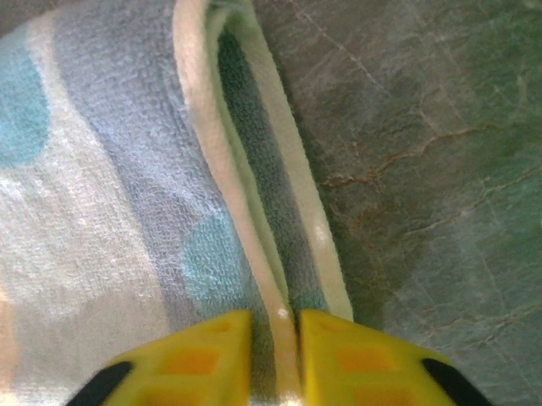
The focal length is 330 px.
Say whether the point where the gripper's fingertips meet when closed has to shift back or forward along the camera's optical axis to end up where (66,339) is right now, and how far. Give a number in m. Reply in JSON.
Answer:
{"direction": "forward", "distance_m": 0.018}

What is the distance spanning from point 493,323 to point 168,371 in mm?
84

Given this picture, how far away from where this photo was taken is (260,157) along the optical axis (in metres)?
0.085

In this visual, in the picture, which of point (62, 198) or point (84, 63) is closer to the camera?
point (84, 63)

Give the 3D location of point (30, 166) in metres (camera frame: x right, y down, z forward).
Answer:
(-0.072, -0.010, 0.097)

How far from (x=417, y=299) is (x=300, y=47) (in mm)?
76

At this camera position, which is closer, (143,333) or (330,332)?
(330,332)

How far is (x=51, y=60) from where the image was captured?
79 millimetres

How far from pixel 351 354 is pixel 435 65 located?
0.229 ft

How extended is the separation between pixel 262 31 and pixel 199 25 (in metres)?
0.025

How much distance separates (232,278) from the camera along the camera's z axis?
8.7cm

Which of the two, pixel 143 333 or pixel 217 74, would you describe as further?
pixel 143 333

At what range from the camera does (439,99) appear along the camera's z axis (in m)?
0.080

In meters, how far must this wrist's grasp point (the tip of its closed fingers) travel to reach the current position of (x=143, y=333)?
0.043

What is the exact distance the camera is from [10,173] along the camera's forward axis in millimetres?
100

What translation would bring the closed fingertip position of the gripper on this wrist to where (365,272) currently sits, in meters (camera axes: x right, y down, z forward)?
(0.026, -0.014, 0.002)

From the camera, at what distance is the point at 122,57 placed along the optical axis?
2.89 inches

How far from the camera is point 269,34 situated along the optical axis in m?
0.087

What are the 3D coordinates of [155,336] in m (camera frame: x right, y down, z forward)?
(-0.037, 0.042, 0.102)

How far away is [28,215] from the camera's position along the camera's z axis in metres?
0.104

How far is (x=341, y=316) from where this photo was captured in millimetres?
88

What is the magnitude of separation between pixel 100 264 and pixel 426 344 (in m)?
0.101

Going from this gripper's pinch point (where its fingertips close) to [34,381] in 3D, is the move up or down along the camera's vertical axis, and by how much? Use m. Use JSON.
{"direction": "down", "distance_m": 0.030}

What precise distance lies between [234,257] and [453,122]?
6.4 centimetres

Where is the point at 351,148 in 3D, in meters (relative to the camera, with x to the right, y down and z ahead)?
(0.020, -0.014, 0.088)
